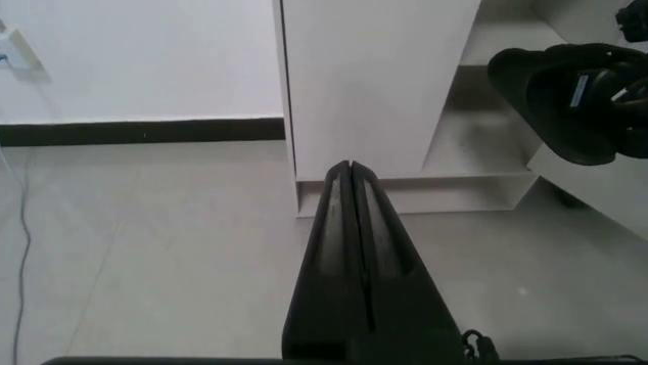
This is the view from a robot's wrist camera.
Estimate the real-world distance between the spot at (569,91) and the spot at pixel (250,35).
48.2cm
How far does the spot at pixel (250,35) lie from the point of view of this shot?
58.5cm
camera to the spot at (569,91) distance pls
31.5cm
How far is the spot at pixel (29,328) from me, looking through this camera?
51.2cm
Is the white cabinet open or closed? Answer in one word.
Open
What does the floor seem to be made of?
The floor seems to be made of smooth, pale tiles.
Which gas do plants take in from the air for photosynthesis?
Carbon dioxide
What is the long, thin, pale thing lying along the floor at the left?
A cable
